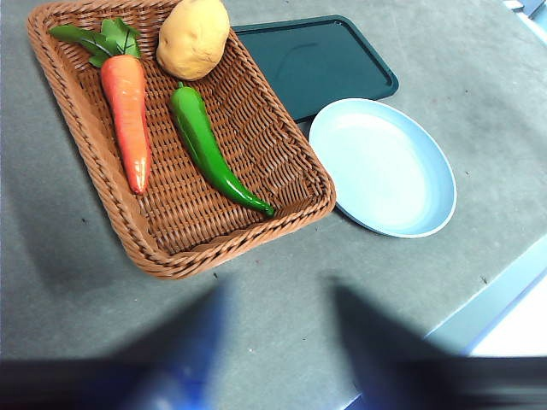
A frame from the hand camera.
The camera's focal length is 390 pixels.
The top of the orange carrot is 53 mm above the tabletop.
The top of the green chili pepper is 47 mm above the tabletop.
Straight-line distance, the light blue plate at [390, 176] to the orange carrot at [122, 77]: 323 mm.
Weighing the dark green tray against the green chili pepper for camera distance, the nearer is the green chili pepper.
